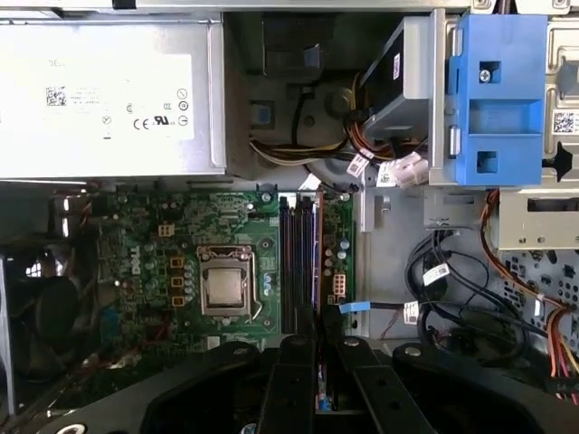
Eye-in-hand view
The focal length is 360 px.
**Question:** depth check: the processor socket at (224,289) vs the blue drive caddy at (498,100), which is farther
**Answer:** Looks like the processor socket.

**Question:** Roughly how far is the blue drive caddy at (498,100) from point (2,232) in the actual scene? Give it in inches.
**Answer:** Just about 11.3 in.

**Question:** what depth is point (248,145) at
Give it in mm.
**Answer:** Approximately 302 mm.

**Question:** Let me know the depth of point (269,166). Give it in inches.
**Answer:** It's about 13.2 in away.

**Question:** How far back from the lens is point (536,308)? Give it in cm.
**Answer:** 30.2 cm.

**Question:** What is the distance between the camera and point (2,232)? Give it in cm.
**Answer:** Its depth is about 21.4 cm.

